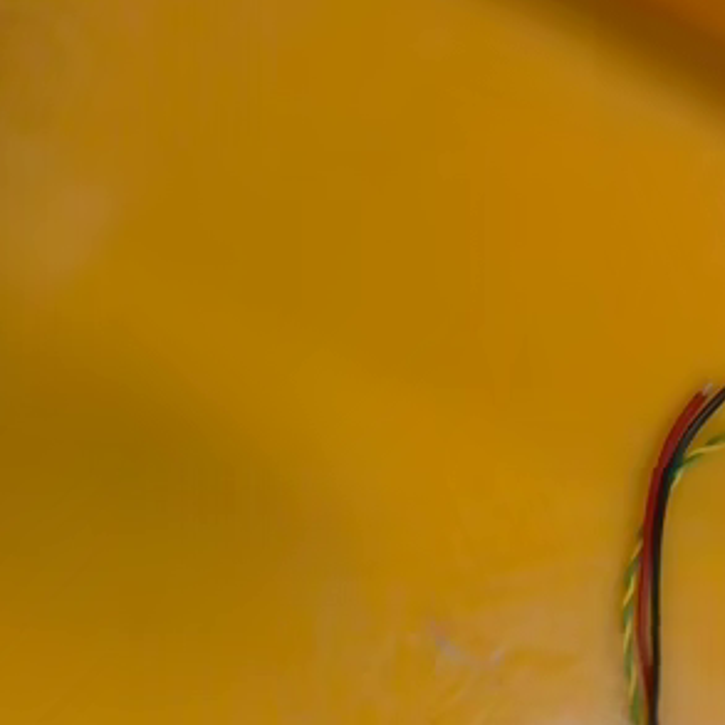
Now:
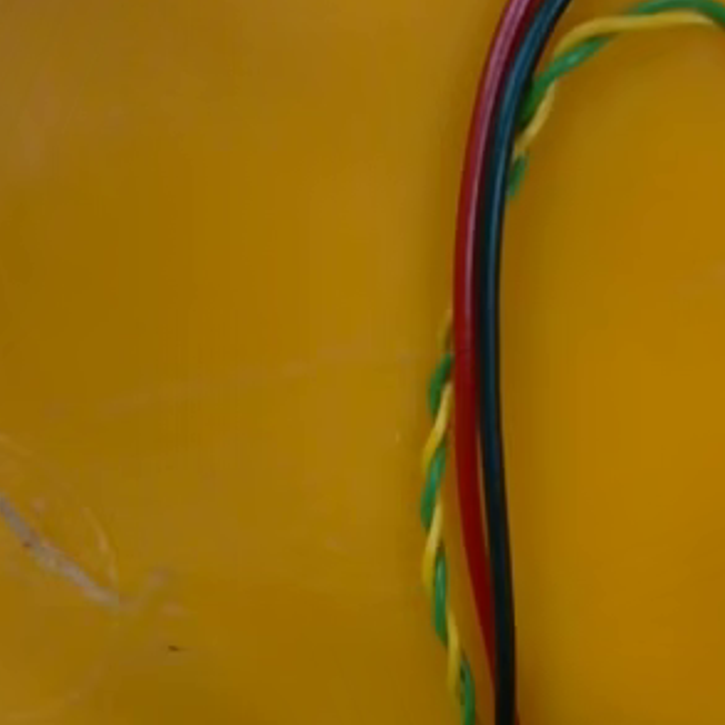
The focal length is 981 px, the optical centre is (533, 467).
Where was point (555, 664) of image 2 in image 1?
[673, 679]
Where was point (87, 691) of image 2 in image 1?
[459, 705]
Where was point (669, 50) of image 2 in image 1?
out of view
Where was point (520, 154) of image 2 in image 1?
[669, 490]
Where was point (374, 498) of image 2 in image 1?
[599, 618]
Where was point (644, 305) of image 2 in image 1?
[715, 540]
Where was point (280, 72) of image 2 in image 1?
[573, 463]
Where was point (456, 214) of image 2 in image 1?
[641, 511]
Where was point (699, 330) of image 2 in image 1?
out of view
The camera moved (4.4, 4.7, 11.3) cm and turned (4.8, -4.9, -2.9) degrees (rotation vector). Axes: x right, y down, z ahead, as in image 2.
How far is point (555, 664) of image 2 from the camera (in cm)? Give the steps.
In image 1: (673, 679)
Lens distortion: small
Without the rotation = (673, 679) rotated by (-4.8, 4.9, 2.9) degrees = (751, 780)
Shift in x = 751 − 555 = 196 px
Pixels from centre = 751 − 533 = 218 px
Depth = (focal length × move right − pixels from centre × move ahead) / shift = (981 × 4.4 − 218 × 11.3) / 196 = (4316.4 − 2463.4) / 196 = 1853 / 196 = 9.5 cm
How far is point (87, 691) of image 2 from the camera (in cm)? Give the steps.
In image 1: (459, 705)
Lens distortion: small
Without the rotation = (459, 705) rotated by (-4.8, 4.9, 2.9) degrees = (528, 791)
Shift in x = 528 − 87 = 441 px
Pixels from centre = 528 − 533 = -5 px
Depth = (focal length × move right − pixels from centre × move ahead) / shift = (981 × 4.4 − (-5) × 11.3) / 441 = (4316.4 − (-56.5)) / 441 = 4372.9 / 441 = 9.9 cm
